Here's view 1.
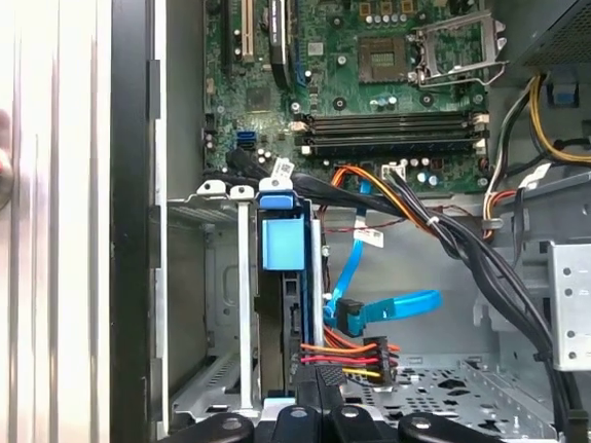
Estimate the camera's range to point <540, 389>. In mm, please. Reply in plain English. Maybe 281 mm.
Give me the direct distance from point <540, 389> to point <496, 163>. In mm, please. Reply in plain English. Estimated: 175 mm.
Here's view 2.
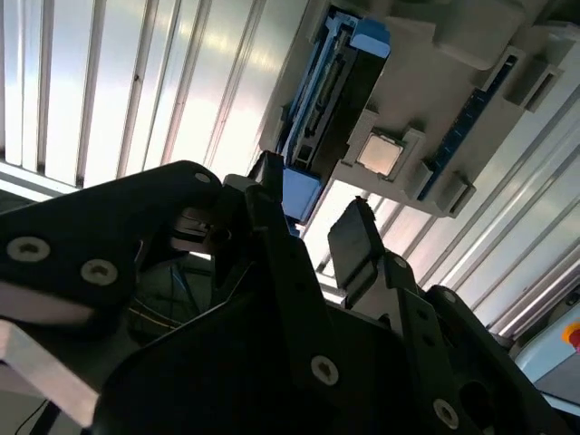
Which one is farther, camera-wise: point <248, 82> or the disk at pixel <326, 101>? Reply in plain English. The more distant is point <248, 82>.
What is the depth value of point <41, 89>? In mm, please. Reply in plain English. Looks like 328 mm.
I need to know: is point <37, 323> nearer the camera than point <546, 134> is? yes
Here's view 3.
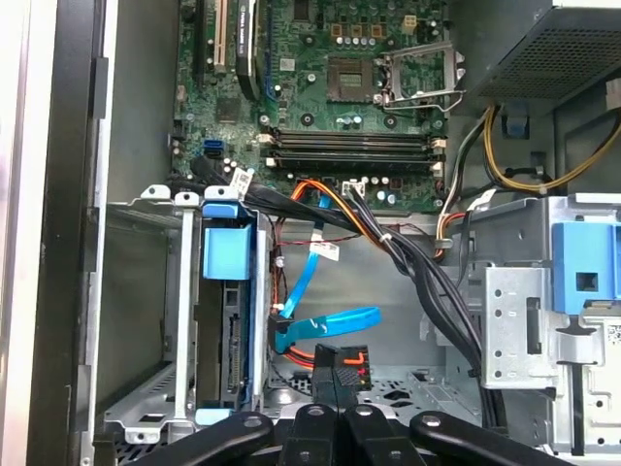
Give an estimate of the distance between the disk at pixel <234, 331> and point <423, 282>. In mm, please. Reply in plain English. About 124 mm apart.
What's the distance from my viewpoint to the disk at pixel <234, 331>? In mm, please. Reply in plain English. Somewhere near 199 mm.
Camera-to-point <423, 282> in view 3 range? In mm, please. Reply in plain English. It's about 248 mm away.
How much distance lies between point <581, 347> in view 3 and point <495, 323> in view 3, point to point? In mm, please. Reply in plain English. Approximately 42 mm.
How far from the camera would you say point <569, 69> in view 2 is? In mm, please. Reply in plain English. Somewhere near 300 mm.
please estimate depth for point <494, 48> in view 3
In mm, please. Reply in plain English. 273 mm or so.
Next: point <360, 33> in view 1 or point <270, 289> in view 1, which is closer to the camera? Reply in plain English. Going with point <270, 289> in view 1.
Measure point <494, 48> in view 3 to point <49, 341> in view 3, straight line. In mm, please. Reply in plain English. It comes to 328 mm.
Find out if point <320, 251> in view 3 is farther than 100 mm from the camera yes
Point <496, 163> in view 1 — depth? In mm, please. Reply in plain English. Around 340 mm.
